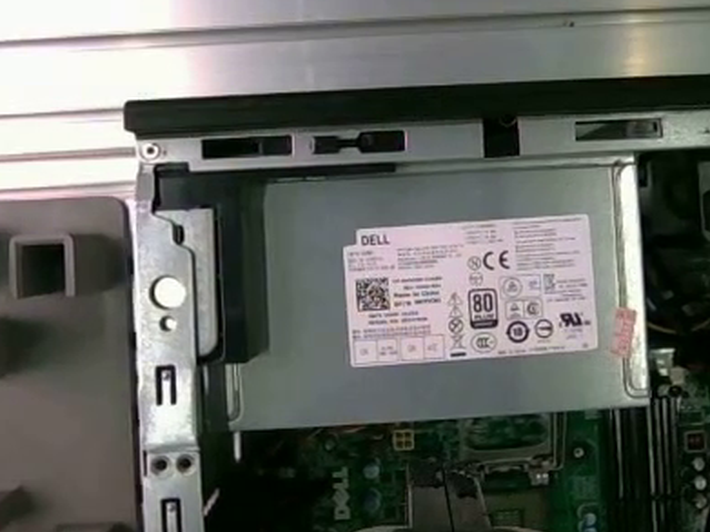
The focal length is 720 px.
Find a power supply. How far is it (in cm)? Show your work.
Location: (438, 313)
Endpoints: (141, 284), (640, 259)
Apparent size = √((640 - 141)² + (284 - 259)²) = 500 px
True size ≈ 15.0 cm
Distance = focal length · true size / apparent size = 720 · 15.0 / 500 = 21.6 cm
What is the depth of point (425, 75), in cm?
38.3
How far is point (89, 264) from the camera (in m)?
0.347
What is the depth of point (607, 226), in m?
0.223
